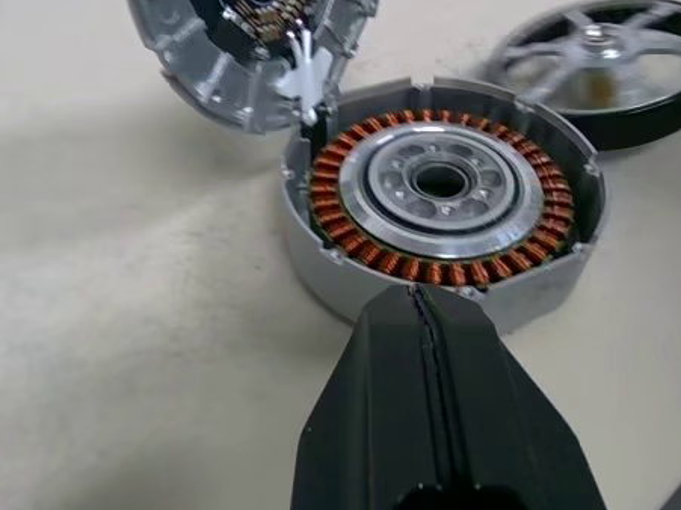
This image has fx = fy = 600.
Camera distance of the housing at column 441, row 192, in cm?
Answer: 17.8 cm
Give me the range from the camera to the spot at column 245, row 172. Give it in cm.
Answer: 20.9 cm
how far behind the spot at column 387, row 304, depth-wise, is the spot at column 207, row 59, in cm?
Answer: 6.1 cm
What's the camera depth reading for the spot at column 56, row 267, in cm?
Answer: 18.2 cm
